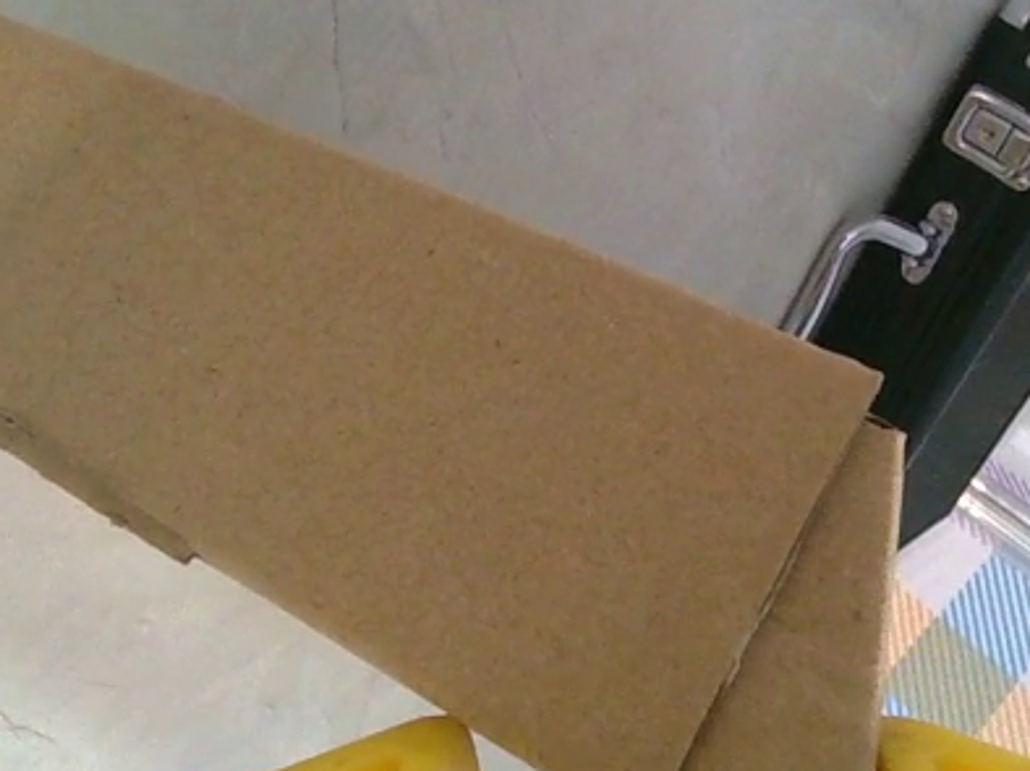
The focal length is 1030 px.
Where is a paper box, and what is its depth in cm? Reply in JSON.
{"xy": [359, 409], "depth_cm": 9.6}
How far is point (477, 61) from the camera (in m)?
0.217
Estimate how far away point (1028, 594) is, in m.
0.948
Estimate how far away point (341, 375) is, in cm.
9.8
